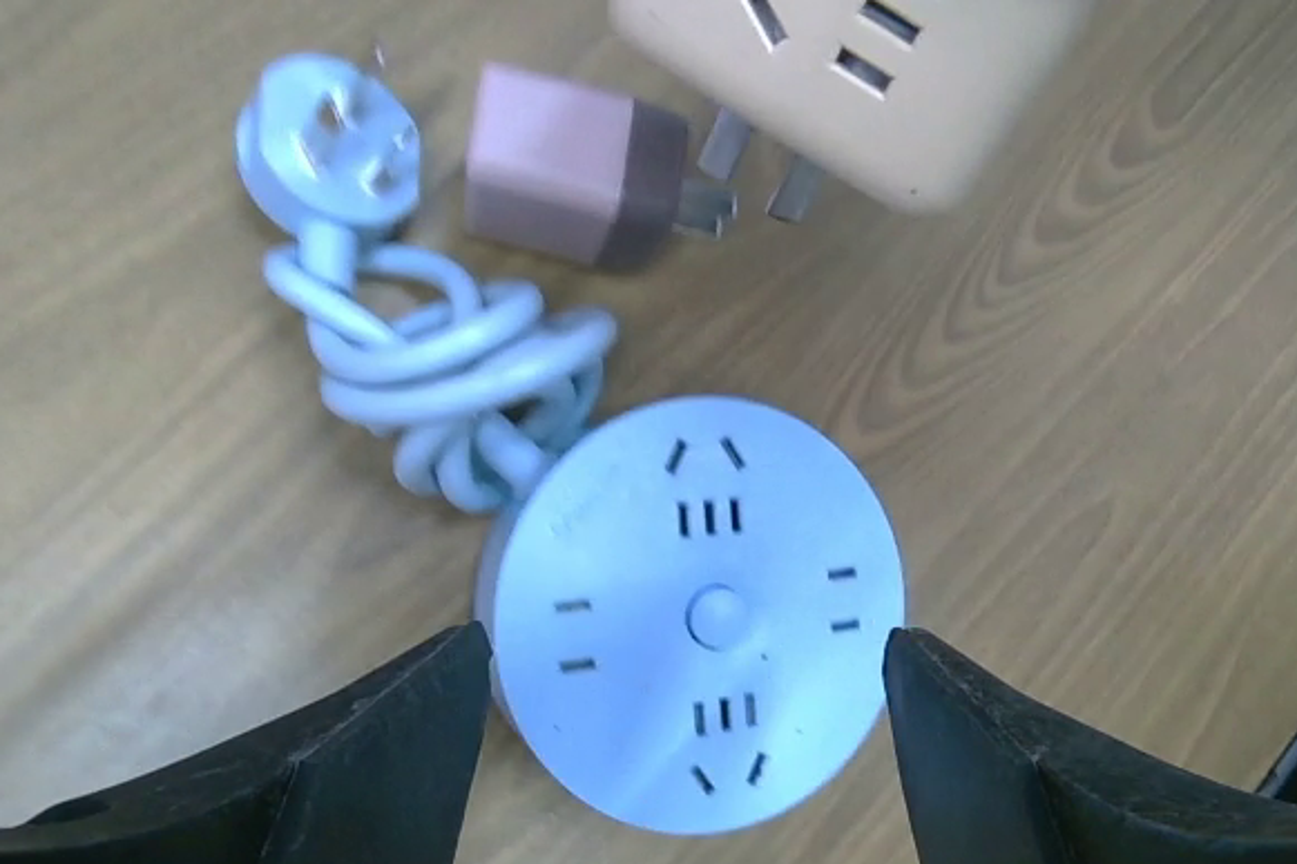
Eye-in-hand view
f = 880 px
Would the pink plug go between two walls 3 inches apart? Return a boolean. True
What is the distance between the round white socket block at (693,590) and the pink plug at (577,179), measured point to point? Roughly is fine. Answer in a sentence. From the round white socket block at (693,590) to the pink plug at (577,179) it is 4 inches.
